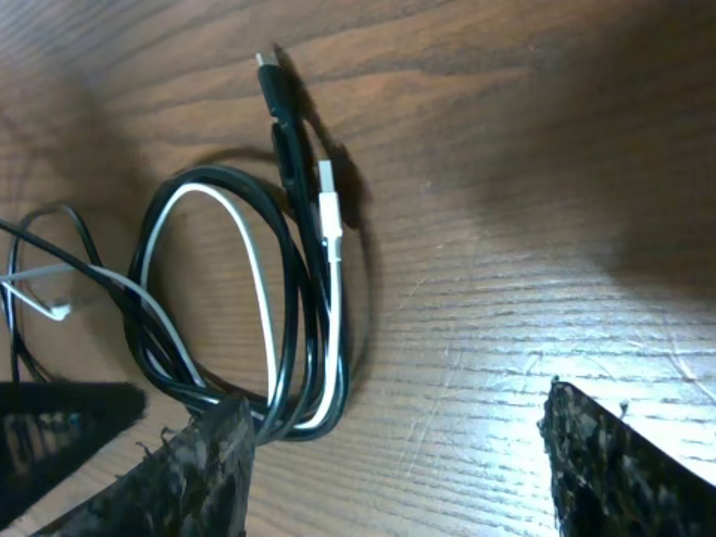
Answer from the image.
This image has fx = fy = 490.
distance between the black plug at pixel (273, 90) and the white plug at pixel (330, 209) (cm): 4.9
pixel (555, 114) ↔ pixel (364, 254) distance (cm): 7.5
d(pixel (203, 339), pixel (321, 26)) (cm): 14.7
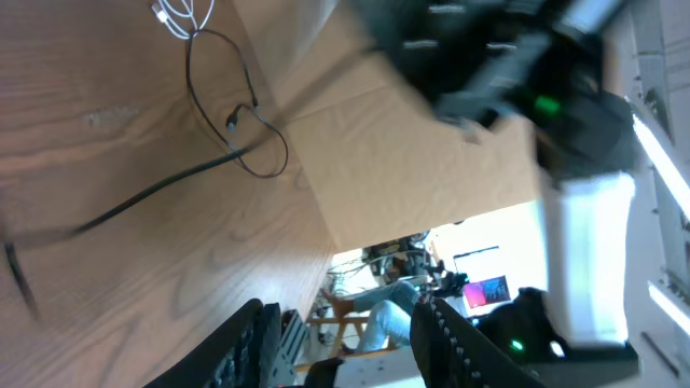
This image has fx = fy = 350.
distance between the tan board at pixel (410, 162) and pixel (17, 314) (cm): 78.4
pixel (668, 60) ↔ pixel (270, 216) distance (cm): 343.7
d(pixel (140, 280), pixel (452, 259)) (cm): 271.4
